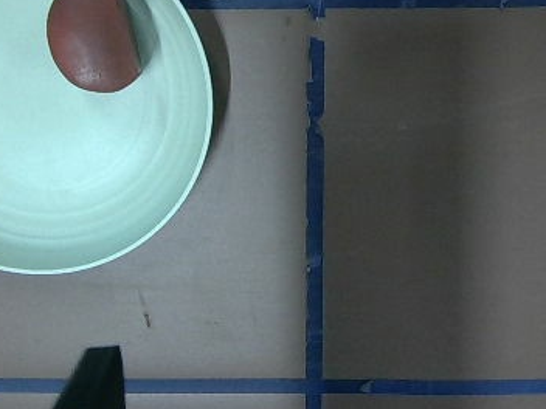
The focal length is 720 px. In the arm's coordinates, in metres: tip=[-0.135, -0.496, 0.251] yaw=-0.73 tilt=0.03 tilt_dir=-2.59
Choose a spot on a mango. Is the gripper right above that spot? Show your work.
Mango: at (95, 31)
Spot straight below the gripper: (308, 140)
Gap right in the picture ≈ -0.109 m
Gap up in the picture ≈ 0.068 m
Picture right, in the arm's axes = (cos(yaw), sin(yaw)) = (cos(-0.73), sin(-0.73)) = (0.745, -0.667)
Picture up, in the arm's axes = (-sin(yaw), cos(yaw)) = (0.667, 0.745)
Move = gap right * picture right + gap up * picture up = -0.109 * (0.745, -0.667) + 0.068 * (0.667, 0.745) = (-0.036, 0.123) m
Target = tip + move = (-0.135, -0.496) + (-0.036, 0.123) = (-0.171, -0.373) m
Length of the move = sqrt((-0.036)^2 + 0.123^2) = 0.128 m
Lined up (within 0.02 m)? 0.128 >= 0.02, so no
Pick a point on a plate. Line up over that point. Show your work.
Plate: at (14, 166)
Spot straight below the gripper: (308, 140)
Gap right in the picture ≈ -0.173 m
Gap up in the picture ≈ -0.012 m
Picture right, in the arm's axes = (cos(yaw), sin(yaw)) = (cos(-0.73), sin(-0.73)) = (0.745, -0.667)
Picture up, in the arm's axes = (-sin(yaw), cos(yaw)) = (0.667, 0.745)
Move = gap right * picture right + gap up * picture up = -0.173 * (0.745, -0.667) + (-0.012) * (0.667, 0.745) = (-0.137, 0.106) m
Target = tip + move = (-0.135, -0.496) + (-0.137, 0.106) = (-0.272, -0.390) m
Length of the move = sqrt((-0.137)^2 + 0.106^2) = 0.173 m
Lined up to begin with (within 0.02 m)? 0.173 >= 0.02, so no
